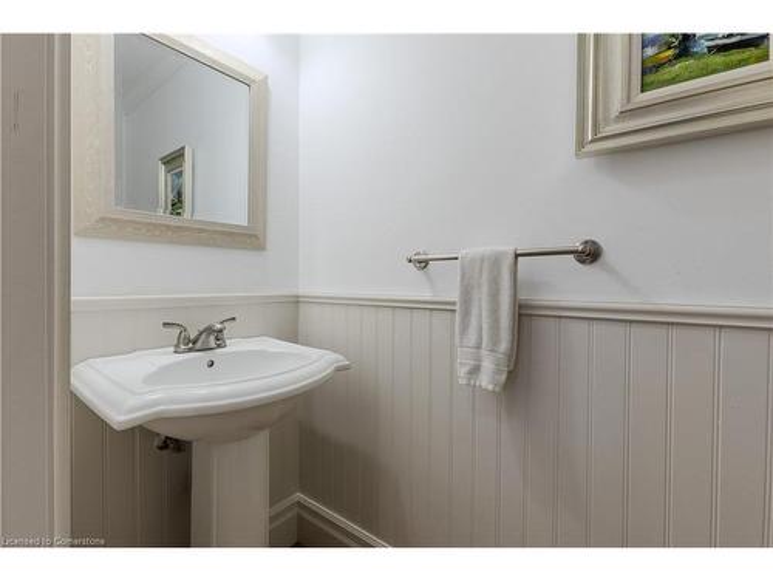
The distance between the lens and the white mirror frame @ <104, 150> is 1.14 m.
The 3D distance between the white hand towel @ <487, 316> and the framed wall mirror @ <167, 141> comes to 1.04 m.
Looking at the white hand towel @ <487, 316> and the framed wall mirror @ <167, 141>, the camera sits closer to the white hand towel.
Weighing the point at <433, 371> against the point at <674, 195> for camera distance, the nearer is the point at <674, 195>.
